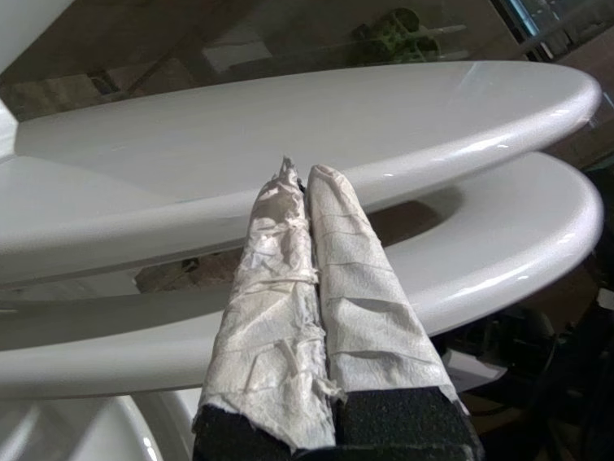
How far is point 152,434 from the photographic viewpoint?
58.2 centimetres

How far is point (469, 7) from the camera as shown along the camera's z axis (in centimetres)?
150.2

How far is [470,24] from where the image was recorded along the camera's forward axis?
151.6 centimetres

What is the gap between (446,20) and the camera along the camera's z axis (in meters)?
1.523

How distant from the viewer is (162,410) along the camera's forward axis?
1.892 feet

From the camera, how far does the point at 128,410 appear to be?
578 millimetres
